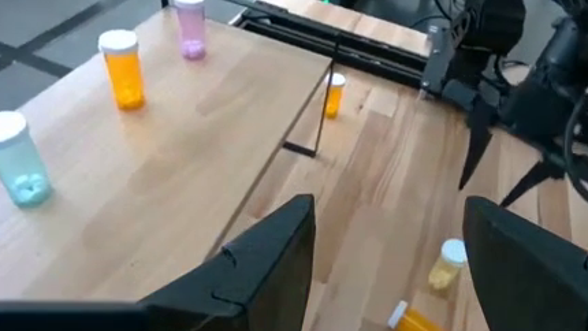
1. What forward distance along the gripper's pointing direction separates the fingertips from the yellow bottle at pixel <419, 330>?
1: 12.3 cm
2: 23.3 cm
2: 23.3 cm
2. Tell me the sideways offset of the yellow bottle at pixel <419, 330> relative to the end effector.
1: left by 4.8 cm
2: right by 4.8 cm
2: right by 4.8 cm
3. In the image seen by the wrist camera, must the arm shift upward or downward to aim at the yellow bottle at pixel <419, 330>?
1: down
2: up
1: down
